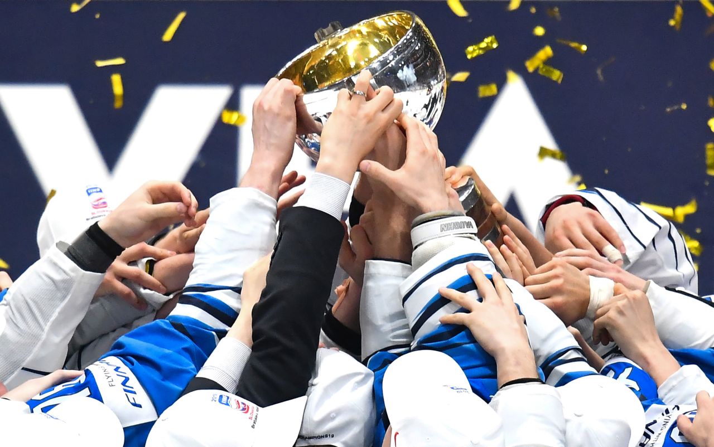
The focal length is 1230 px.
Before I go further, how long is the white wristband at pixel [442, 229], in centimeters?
9.5 cm.
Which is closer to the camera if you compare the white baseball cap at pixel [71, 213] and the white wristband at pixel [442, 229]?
The white wristband.
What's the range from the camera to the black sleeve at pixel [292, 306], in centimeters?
173.2 cm.
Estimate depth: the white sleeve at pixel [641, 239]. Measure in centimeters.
232.5 cm.
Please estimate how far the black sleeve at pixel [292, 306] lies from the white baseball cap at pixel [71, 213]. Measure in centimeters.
73.4 cm.
